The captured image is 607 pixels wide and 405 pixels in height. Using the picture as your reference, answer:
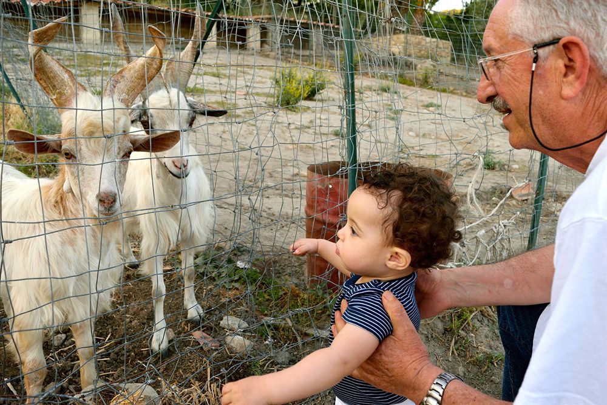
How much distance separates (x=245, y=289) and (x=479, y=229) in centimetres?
265

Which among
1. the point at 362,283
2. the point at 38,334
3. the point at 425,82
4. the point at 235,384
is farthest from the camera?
the point at 425,82

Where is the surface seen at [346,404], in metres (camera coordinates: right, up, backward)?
(0.18, -0.84, -2.04)

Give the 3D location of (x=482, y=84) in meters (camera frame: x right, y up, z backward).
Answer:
(0.65, 0.43, -1.79)

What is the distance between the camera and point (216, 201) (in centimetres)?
525

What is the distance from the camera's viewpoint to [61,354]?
323 cm

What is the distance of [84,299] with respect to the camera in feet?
8.93

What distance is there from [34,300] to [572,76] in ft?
8.45

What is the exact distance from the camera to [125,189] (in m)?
3.72

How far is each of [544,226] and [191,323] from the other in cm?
371

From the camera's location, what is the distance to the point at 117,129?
262 cm

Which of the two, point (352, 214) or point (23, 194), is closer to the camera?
point (352, 214)

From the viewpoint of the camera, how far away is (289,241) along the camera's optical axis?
475cm

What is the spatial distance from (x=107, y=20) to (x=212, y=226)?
714 centimetres

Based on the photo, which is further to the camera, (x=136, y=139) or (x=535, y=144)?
(x=136, y=139)

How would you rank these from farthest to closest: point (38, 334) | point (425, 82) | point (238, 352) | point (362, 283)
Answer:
point (425, 82), point (238, 352), point (38, 334), point (362, 283)

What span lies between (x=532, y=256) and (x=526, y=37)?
43.3 inches

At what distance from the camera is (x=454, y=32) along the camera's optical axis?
3.70 metres

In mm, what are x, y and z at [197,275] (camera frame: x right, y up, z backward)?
(-905, -627, -4211)

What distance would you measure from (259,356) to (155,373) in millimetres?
644

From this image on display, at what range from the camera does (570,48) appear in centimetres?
138

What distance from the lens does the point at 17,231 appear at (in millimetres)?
2719

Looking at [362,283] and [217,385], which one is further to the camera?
[217,385]
